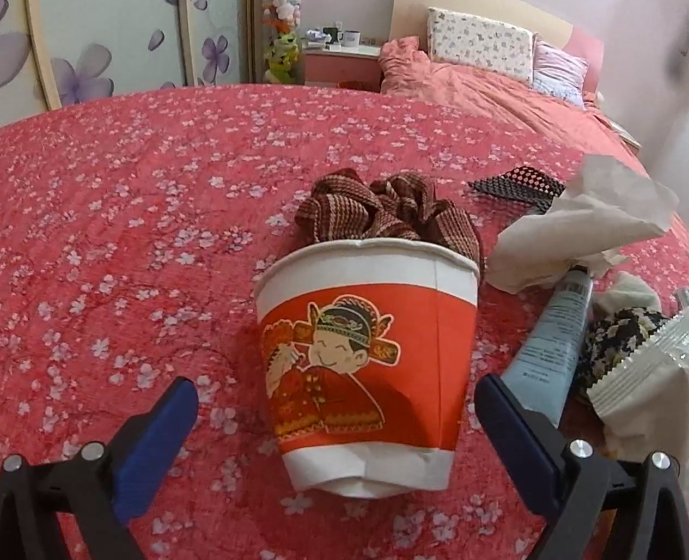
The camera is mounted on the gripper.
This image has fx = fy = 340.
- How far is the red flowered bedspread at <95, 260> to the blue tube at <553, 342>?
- About 255 millimetres
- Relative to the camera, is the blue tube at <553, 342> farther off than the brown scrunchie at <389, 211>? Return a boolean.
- False
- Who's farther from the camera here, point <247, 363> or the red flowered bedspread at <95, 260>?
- The red flowered bedspread at <95, 260>
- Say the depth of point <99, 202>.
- About 194 millimetres
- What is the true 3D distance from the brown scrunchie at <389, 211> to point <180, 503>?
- About 165 millimetres
